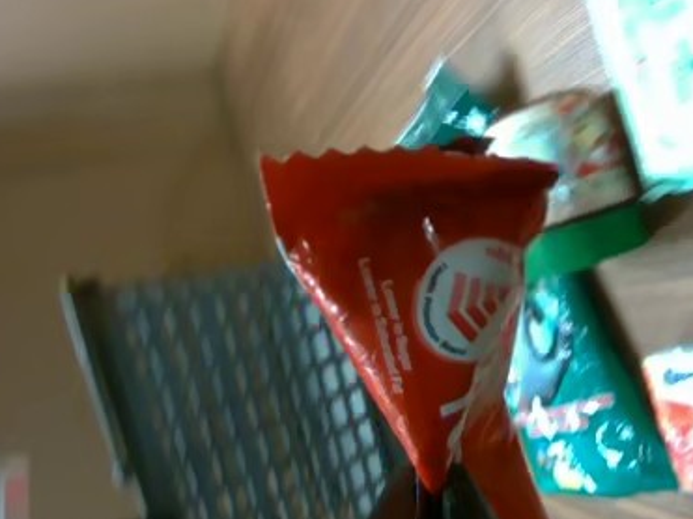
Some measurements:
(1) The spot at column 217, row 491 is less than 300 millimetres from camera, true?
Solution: no
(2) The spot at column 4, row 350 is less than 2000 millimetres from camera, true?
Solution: yes
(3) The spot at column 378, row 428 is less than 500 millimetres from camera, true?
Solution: no
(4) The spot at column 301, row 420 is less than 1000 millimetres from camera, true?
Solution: yes
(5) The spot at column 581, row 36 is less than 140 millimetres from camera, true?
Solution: no
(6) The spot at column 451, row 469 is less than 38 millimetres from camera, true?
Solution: no
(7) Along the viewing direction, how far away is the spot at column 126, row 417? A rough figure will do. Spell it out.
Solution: five hundred twenty-nine millimetres
